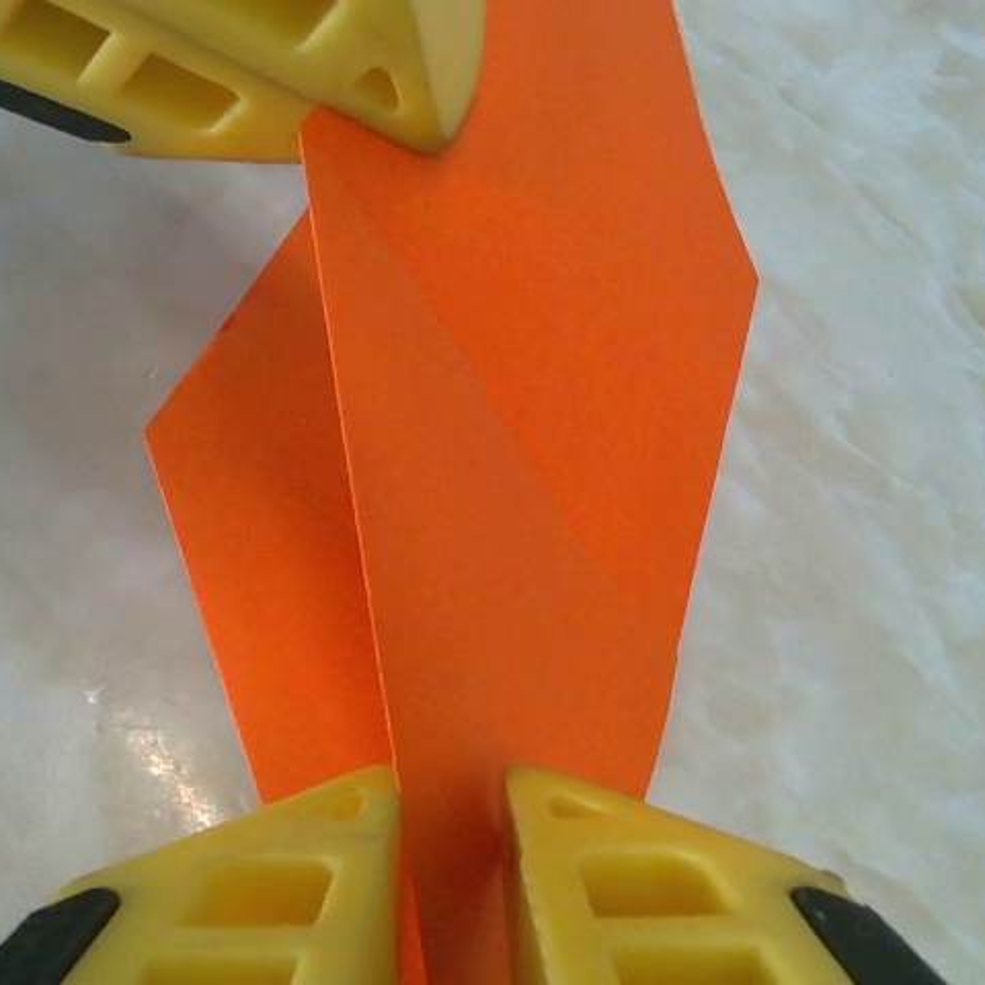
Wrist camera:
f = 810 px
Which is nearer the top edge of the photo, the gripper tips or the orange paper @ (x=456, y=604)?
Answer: the orange paper @ (x=456, y=604)
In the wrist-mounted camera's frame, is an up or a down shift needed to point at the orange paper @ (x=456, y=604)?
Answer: up
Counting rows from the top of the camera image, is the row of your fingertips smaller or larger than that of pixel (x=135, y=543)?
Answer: larger
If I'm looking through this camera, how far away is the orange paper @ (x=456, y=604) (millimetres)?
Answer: 95 mm
